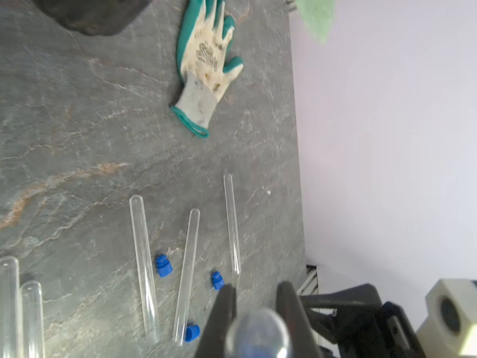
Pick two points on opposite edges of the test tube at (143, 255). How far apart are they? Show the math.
Actual size ≈ 15.4 cm
Edge pixels: (136, 194), (154, 342)
Apparent size = √((154 - 136)² + (342 - 194)²) = 149 px
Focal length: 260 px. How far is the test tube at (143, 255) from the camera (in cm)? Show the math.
Depth = focal length × actual size / apparent size = 260 × 15.4 / 149 = 26.9 cm
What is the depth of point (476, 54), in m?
0.562
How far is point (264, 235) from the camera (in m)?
0.522
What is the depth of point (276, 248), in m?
0.558
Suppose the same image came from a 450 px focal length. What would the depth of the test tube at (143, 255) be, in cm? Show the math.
Depth = focal length × actual size / apparent size = 450 × 15.4 / 149 = 46.5 cm
